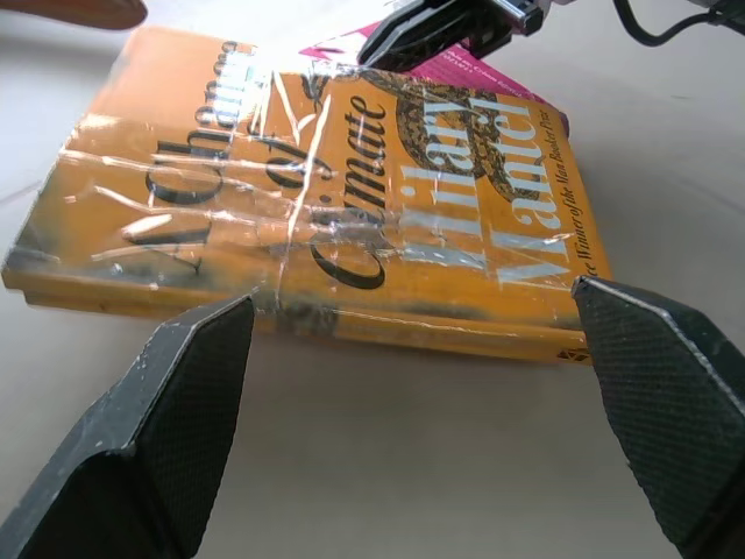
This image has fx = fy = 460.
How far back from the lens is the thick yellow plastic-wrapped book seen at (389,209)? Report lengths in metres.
I'd estimate 0.186 metres.
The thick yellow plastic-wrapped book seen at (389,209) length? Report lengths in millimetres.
It comes to about 216 millimetres.
